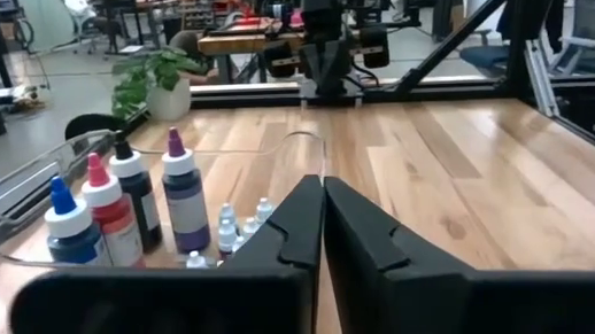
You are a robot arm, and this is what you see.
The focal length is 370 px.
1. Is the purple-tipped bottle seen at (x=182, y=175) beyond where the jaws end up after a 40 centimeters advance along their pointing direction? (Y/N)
N
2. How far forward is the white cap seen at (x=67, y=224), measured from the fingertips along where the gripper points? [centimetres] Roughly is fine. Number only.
12
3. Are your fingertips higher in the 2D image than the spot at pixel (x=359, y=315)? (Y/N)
Y
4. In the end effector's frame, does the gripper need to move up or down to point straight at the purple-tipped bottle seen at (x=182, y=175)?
down
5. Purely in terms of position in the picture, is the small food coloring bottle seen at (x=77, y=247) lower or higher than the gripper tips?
lower
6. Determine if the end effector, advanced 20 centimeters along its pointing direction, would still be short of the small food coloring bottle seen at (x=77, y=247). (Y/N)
N
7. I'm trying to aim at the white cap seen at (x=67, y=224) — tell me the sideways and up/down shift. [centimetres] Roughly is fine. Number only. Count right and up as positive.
[-17, -9]
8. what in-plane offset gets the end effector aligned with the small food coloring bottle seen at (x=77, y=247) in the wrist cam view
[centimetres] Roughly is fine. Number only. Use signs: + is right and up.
[-17, -11]
